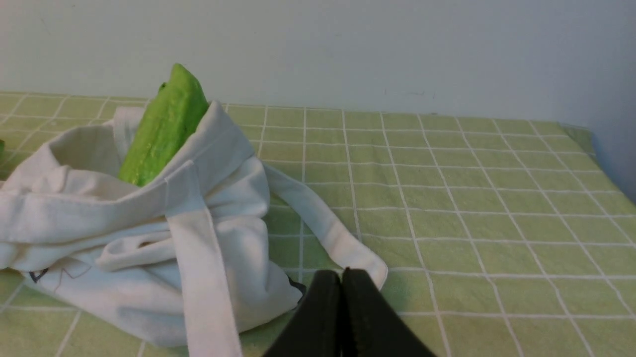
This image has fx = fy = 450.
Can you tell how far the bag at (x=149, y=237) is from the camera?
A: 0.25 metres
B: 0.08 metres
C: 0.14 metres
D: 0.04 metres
A
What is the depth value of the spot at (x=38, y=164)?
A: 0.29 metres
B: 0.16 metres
A
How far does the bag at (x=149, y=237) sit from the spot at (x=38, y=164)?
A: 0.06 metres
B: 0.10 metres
B
